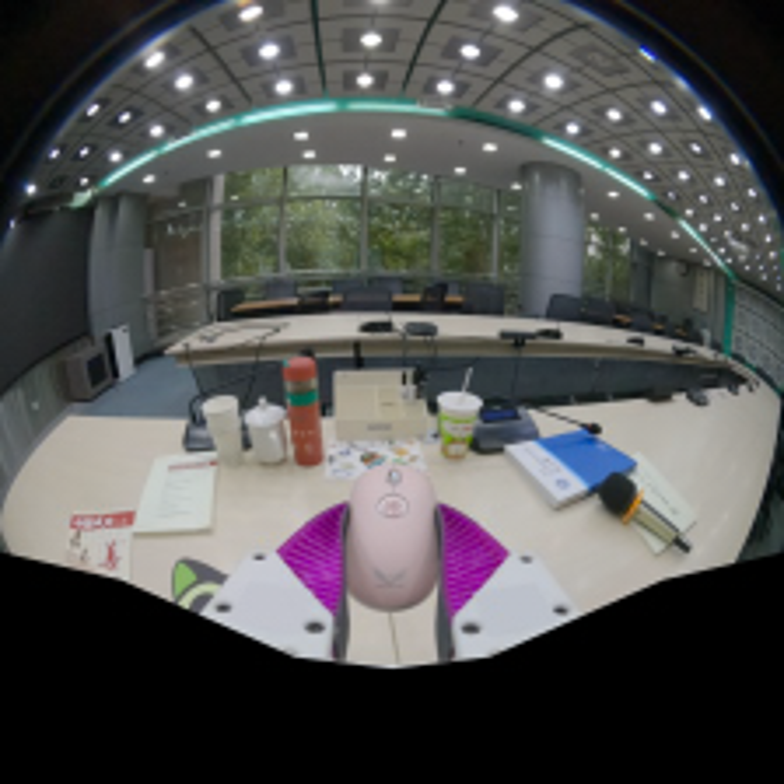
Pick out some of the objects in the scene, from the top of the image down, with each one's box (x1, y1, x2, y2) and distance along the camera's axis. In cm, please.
- red thermos bottle: [284, 357, 322, 466]; 54.8 cm
- beige box: [332, 368, 427, 441]; 74.0 cm
- white paper cup: [438, 392, 483, 458]; 58.9 cm
- white paper cup: [203, 396, 242, 466]; 54.0 cm
- black desk microphone: [483, 396, 602, 434]; 75.0 cm
- white lidded mug: [245, 399, 287, 462]; 56.2 cm
- blue and white book: [504, 430, 637, 508]; 55.9 cm

